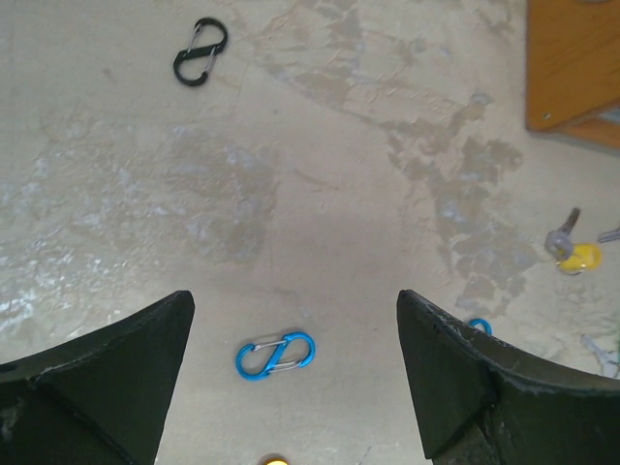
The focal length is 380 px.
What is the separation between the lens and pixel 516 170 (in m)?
0.316

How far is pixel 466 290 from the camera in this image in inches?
11.44

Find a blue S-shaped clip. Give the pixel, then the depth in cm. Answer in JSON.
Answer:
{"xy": [276, 354], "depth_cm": 24.0}

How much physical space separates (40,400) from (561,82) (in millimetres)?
363

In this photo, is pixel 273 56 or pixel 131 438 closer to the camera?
pixel 131 438

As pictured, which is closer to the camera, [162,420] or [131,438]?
[131,438]

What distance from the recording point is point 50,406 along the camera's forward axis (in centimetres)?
6.7

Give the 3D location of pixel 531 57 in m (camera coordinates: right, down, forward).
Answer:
(0.188, -0.155, 0.324)

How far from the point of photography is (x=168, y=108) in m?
0.241

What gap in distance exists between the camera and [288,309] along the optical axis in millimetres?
250

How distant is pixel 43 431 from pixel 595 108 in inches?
13.42

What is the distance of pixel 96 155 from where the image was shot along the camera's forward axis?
22.7 centimetres

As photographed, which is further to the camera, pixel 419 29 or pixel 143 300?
pixel 419 29

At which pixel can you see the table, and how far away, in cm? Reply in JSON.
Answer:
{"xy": [320, 174], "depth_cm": 26.6}

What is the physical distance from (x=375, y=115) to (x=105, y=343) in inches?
9.65

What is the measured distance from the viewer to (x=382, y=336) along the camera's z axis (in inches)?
10.53

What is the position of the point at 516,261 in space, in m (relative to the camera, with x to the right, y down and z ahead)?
(0.165, 0.021, 0.307)

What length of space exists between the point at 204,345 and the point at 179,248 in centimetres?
6.2

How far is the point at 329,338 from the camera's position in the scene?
0.257 metres
